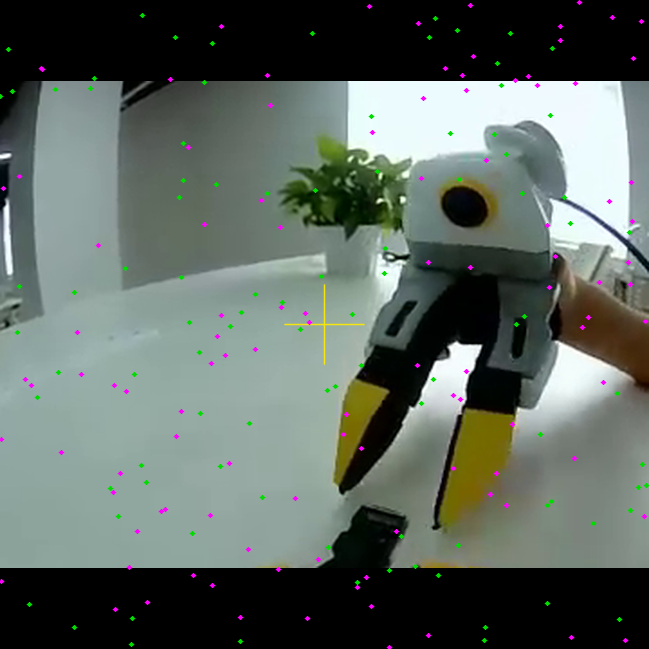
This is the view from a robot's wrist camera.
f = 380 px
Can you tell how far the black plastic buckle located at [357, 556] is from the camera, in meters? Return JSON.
{"value_m": 0.114}
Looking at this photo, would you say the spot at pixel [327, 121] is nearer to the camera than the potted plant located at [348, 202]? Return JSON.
{"value": false}
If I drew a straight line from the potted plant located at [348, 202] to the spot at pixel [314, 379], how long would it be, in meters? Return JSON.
{"value_m": 0.675}
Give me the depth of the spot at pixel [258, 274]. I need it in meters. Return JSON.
{"value_m": 1.006}
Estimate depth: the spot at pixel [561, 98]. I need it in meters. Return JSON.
{"value_m": 1.638}
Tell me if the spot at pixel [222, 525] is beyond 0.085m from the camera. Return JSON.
{"value": true}
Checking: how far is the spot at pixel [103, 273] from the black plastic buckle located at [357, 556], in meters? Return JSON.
{"value_m": 3.200}
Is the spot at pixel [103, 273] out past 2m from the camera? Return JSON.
{"value": true}
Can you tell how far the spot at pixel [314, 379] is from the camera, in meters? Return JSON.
{"value_m": 0.293}
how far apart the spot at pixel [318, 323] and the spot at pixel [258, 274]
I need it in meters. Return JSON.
{"value_m": 0.580}
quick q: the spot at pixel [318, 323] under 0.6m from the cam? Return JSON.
{"value": true}
